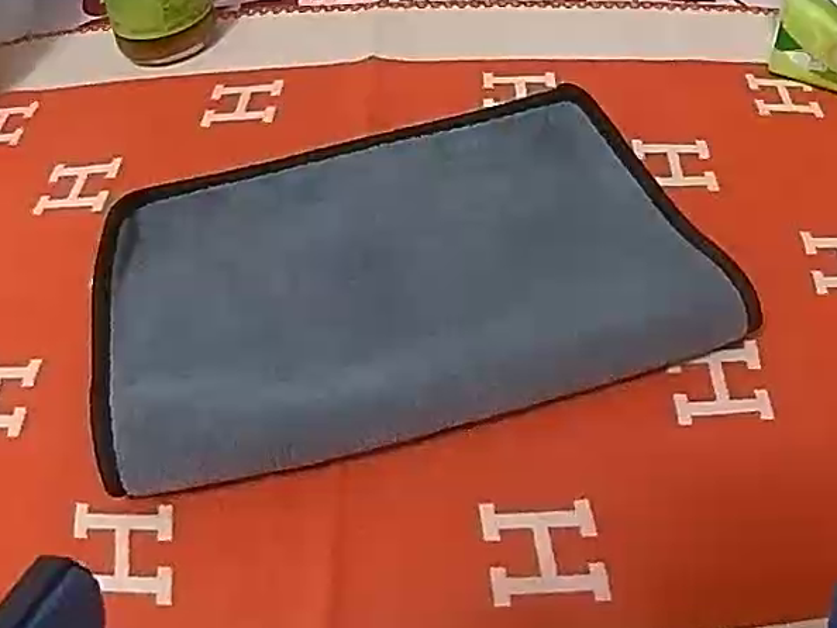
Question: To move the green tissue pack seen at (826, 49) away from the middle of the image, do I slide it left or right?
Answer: right

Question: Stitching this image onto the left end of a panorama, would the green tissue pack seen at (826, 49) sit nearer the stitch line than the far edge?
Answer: yes

